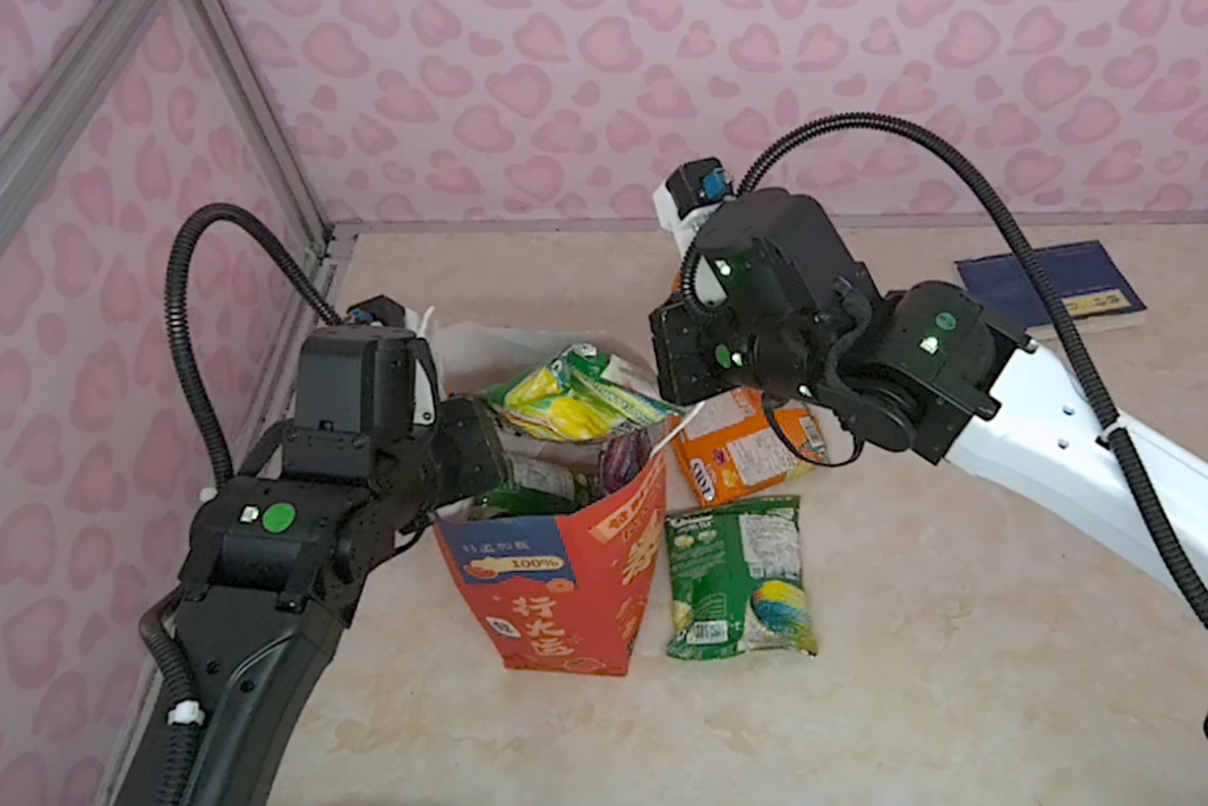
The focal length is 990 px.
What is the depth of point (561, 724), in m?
0.85
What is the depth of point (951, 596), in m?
0.92
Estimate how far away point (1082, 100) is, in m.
1.14
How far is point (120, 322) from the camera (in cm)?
89.9
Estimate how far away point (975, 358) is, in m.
0.49
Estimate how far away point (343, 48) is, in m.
1.07
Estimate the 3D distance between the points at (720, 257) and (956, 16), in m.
0.66
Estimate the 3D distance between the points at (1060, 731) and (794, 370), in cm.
51.2
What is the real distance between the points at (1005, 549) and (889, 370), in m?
0.54
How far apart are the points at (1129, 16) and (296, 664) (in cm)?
98.8
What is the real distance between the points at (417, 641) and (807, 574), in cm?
36.3
